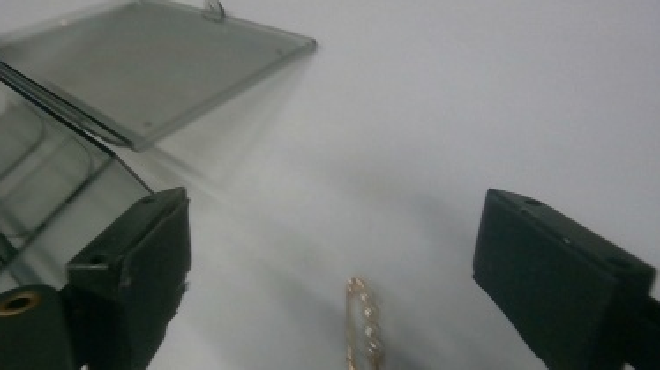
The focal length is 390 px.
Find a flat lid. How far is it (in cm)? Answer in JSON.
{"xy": [149, 62], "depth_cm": 25.6}
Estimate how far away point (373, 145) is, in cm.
17.4
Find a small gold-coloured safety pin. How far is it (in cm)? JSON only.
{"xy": [362, 337], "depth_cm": 13.3}
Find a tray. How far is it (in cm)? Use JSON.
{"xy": [0, 208], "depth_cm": 21.4}
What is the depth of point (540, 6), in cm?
19.4
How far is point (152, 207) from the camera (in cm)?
8.3
